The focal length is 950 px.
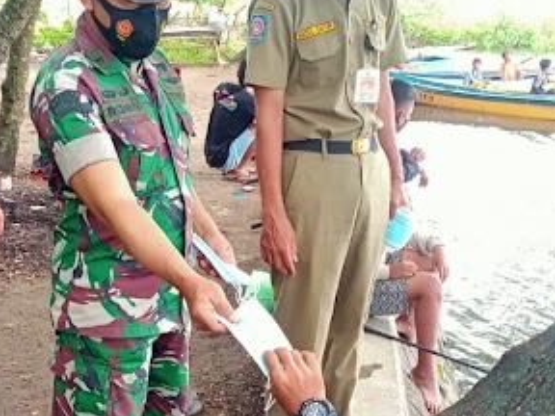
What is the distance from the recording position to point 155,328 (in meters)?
2.50

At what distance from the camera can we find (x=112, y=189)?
2.19 metres

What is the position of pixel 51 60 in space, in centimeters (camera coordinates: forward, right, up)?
(238, -56, 36)

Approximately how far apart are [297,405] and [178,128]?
1.00 m

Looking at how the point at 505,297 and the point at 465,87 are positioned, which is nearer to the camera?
the point at 505,297

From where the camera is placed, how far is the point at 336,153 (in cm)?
319

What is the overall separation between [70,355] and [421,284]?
253cm

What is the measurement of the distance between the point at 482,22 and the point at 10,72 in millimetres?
27188

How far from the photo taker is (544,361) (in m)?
2.29

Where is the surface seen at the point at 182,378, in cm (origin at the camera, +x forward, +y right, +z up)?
(268, -27, -49)

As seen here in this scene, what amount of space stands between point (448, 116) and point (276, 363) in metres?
17.5

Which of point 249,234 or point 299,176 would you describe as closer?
point 299,176

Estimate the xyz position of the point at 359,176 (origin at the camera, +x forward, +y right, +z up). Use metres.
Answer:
(3.21, 0.27, 0.10)

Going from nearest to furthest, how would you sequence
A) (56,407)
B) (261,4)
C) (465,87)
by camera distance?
(56,407) < (261,4) < (465,87)

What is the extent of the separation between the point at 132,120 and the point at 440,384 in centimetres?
392

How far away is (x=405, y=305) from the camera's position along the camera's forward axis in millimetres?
4738

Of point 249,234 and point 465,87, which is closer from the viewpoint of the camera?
point 249,234

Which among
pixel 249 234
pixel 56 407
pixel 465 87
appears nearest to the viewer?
pixel 56 407

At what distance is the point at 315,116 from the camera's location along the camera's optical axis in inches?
125

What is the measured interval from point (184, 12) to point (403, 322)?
73.6ft

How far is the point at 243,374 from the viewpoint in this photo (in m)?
4.51

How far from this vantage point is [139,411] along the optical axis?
99.2 inches

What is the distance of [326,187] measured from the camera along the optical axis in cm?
316
